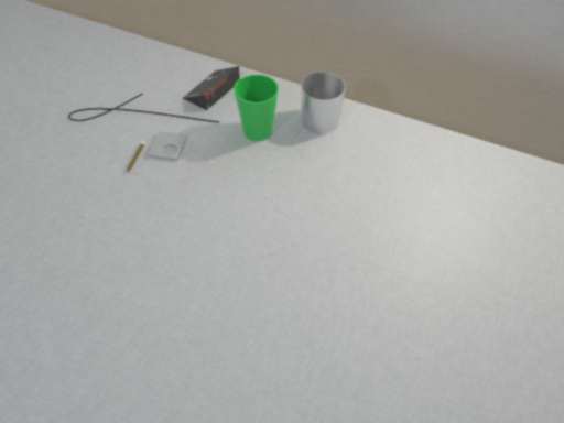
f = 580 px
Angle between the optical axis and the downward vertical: 39 degrees
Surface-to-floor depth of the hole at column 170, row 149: 0.6 centimetres
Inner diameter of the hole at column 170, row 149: 2.8 centimetres
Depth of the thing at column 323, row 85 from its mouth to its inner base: 8.4 centimetres
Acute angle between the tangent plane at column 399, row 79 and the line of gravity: 0 degrees
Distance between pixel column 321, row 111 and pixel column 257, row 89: 12.8 centimetres
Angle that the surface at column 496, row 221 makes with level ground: 0 degrees
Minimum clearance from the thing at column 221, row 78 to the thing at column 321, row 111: 16.1 centimetres
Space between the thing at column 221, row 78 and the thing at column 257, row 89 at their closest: 8.4 centimetres
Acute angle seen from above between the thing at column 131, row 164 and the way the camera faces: 13 degrees
